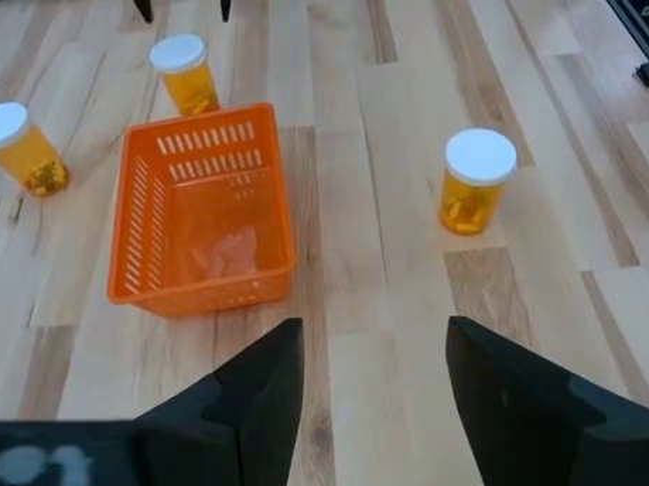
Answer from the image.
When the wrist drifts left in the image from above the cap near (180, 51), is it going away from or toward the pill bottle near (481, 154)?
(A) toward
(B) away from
B
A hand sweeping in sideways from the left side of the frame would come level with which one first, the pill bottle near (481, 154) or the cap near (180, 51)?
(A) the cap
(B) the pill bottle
A
